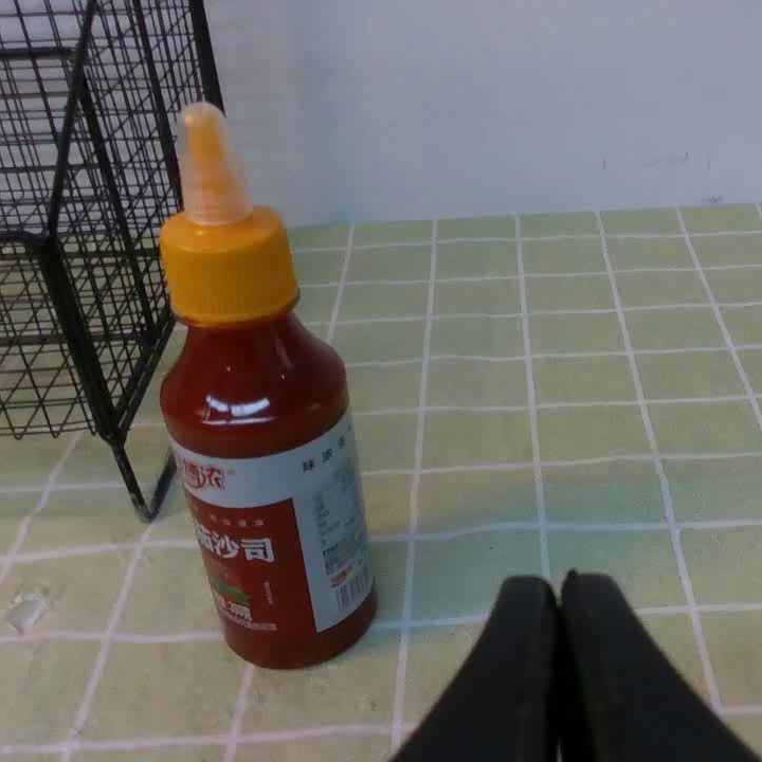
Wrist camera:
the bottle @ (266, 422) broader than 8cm no
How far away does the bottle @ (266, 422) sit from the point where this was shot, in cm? 25.7
